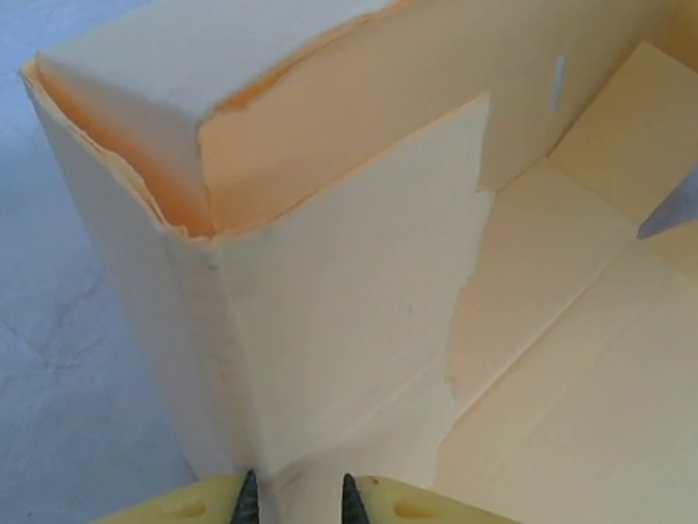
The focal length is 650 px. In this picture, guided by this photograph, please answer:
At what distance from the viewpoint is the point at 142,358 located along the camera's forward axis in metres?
0.164

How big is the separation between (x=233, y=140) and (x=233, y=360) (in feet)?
0.077

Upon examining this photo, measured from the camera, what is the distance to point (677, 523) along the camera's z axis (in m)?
0.161

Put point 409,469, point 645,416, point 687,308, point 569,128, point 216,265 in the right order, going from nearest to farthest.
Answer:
point 216,265 < point 409,469 < point 645,416 < point 687,308 < point 569,128

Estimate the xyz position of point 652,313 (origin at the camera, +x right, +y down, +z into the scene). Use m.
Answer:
(0.087, 0.015, 0.195)

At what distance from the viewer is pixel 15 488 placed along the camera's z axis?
0.465 feet

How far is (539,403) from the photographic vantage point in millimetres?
174

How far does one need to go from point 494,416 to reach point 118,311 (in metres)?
0.102

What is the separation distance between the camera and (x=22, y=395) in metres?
0.154

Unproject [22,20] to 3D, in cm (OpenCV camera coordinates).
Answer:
(-12.0, -8.8, 22.9)

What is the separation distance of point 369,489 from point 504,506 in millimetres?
87

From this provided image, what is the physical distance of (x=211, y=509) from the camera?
76 millimetres

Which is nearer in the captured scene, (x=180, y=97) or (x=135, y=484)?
(x=180, y=97)

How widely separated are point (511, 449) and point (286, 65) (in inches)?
4.95

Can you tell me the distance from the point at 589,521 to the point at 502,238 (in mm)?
82

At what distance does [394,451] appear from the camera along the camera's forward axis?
0.120 meters

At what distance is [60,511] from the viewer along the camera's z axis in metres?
0.141

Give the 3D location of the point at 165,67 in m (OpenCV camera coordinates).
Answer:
(-0.020, -0.021, 0.068)

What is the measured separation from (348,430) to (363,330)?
0.068 feet

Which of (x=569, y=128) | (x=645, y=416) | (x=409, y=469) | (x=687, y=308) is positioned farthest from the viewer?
(x=569, y=128)

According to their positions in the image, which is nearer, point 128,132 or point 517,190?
point 128,132

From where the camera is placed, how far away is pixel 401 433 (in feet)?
0.386

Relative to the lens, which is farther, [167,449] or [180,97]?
[167,449]
